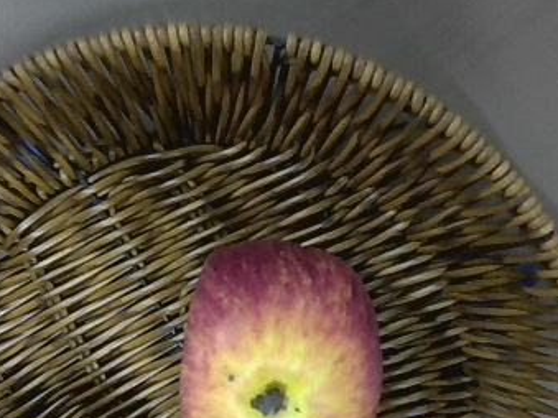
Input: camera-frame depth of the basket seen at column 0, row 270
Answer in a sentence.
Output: From the viewpoint of this photo, the basket seen at column 0, row 270 is 0.232 m away.
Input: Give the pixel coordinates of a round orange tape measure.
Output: I'd need a view that shows the round orange tape measure, and this one doesn't.
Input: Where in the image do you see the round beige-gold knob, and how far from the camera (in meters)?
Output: I don't see the round beige-gold knob anywhere in the frame.
